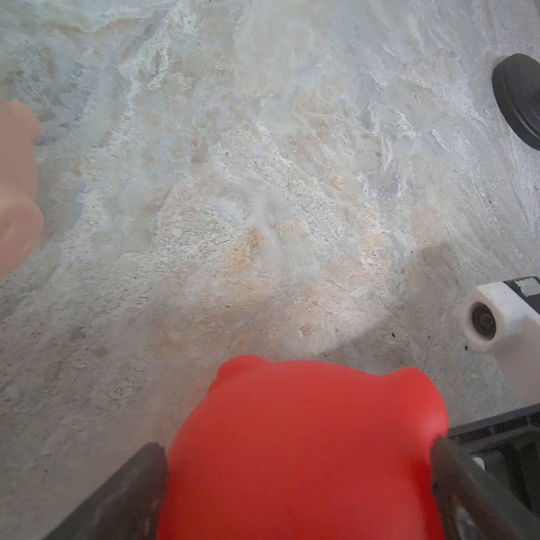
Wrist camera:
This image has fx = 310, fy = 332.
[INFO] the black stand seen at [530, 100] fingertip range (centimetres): 43
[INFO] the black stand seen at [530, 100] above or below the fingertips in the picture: above
